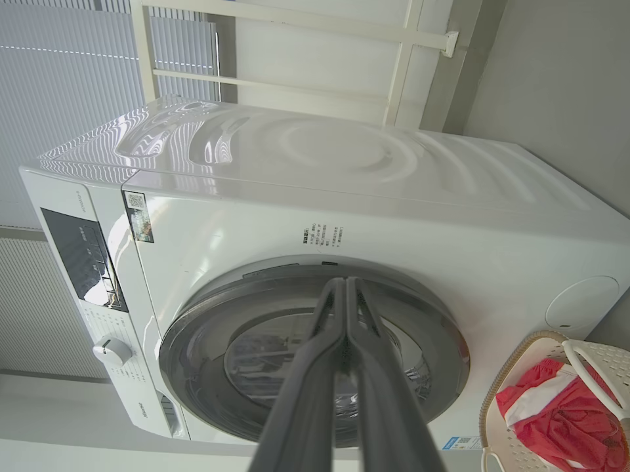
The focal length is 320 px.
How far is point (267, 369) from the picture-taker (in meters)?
0.556

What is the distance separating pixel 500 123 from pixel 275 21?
0.812 metres

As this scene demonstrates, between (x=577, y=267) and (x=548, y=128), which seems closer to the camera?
(x=577, y=267)

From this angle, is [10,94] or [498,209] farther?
[10,94]

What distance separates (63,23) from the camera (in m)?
1.140

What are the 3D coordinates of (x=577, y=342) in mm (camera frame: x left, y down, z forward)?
(-347, 140, 388)

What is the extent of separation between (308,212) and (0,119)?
1.526 meters

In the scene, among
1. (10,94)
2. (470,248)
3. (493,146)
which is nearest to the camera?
(470,248)

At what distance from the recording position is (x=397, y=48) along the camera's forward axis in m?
1.162

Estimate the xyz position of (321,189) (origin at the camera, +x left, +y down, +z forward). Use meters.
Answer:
(-0.008, -0.059, 0.420)

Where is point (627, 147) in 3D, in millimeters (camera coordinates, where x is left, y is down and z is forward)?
(-511, -147, 491)

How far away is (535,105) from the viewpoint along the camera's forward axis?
743 mm

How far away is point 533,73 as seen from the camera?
0.765 m

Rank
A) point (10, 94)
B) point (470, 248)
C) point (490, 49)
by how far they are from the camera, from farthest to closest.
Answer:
point (10, 94)
point (490, 49)
point (470, 248)

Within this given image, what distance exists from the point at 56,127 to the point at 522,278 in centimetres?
163.0

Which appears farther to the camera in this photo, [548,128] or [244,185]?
[548,128]

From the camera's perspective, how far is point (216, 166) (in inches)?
18.09

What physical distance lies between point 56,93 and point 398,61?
1.245 m

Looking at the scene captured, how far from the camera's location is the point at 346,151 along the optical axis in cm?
57.1

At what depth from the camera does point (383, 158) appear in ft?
1.863

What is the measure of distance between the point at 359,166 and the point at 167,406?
22.49 inches

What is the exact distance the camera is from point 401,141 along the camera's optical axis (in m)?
0.680

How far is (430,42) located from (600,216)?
93.1 cm
